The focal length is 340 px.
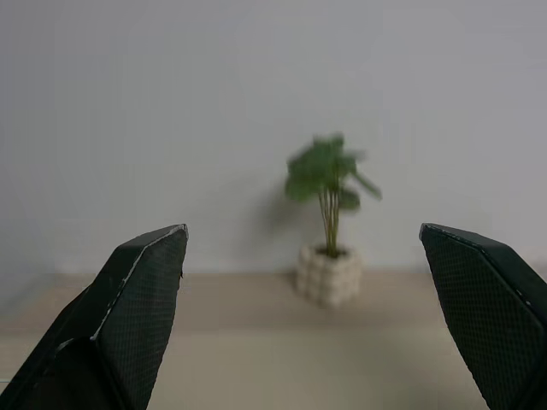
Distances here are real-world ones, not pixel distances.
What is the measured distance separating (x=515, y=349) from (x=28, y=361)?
85mm

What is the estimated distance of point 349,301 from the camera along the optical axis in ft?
1.888

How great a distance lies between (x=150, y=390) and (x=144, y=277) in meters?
0.025

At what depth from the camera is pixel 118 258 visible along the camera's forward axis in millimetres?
72

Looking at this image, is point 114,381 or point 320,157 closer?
point 114,381

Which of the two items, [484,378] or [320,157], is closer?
[484,378]

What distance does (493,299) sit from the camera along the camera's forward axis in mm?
69

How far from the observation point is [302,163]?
518 mm

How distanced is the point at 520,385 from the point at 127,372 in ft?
0.240

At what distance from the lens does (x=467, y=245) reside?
0.256 feet

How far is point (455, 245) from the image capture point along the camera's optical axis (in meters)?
0.083

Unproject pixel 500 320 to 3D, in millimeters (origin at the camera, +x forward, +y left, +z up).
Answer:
(67, -46, -23)

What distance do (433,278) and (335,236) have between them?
0.481 m

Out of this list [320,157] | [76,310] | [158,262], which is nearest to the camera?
[76,310]

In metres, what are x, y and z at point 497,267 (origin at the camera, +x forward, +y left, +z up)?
(0.070, -0.047, -0.013)

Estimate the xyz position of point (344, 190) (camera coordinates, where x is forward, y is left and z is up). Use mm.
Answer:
(556, -118, 24)

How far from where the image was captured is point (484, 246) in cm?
7.5

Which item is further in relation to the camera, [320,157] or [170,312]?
[320,157]

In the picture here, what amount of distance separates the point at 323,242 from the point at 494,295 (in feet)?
2.002

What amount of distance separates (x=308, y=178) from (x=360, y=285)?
0.246 meters

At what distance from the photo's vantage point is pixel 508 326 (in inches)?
2.55

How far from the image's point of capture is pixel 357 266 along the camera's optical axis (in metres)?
0.588

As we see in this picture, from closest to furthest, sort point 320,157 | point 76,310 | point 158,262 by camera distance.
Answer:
point 76,310 → point 158,262 → point 320,157
